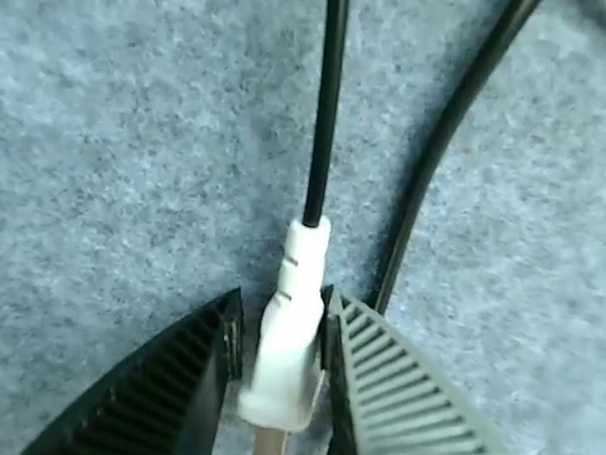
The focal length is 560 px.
lens-to-spot at (251, 105) distance: 104mm
the grey carpet at (61, 118) z distance from camera: 103mm
Euclidean the white plug at (285, 359)–the grey carpet at (61, 118): 64mm
the white plug at (285, 359) range from camera: 111mm
